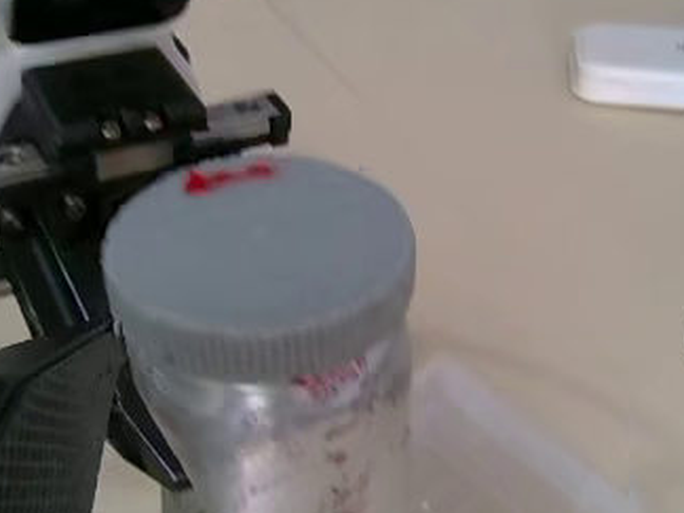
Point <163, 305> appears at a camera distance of 12 centimetres.
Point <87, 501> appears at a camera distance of 9 centimetres.
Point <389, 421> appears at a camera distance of 14 centimetres.
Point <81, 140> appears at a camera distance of 19 centimetres.
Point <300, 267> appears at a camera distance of 13 centimetres.
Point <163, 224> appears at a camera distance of 13 centimetres.
